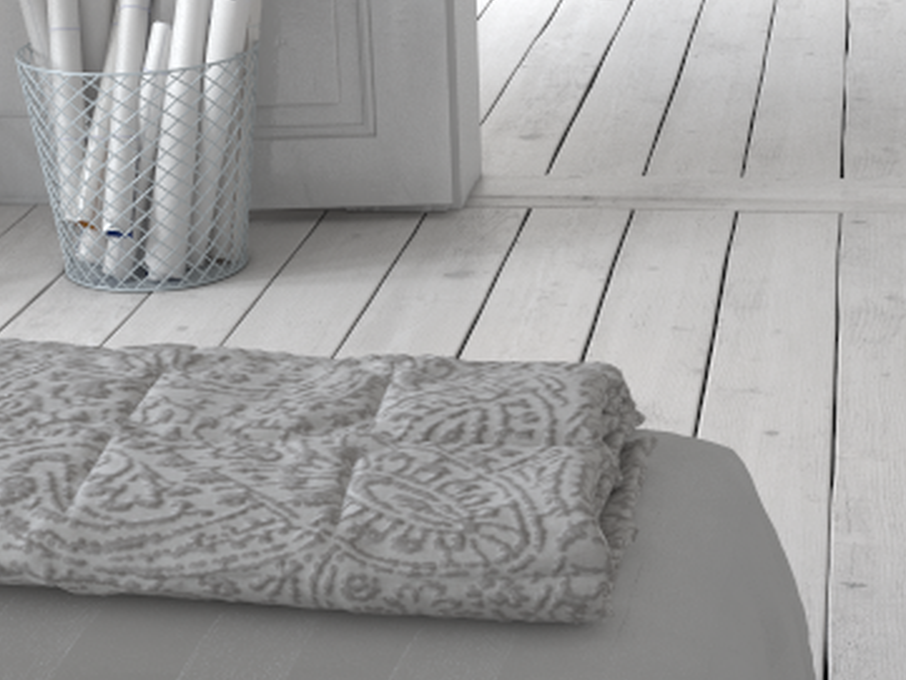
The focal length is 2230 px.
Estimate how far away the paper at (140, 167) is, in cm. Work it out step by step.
Opposite edges: (153, 25), (120, 283)
Actual size: about 40.5 cm
Size in pixels = sqrt((153 - 120)^2 + (283 - 25)^2) = 260 px
Distance from the camera = focal length * actual size / size in pixels = 2230 * 40.5 / 260 = 347.4 cm
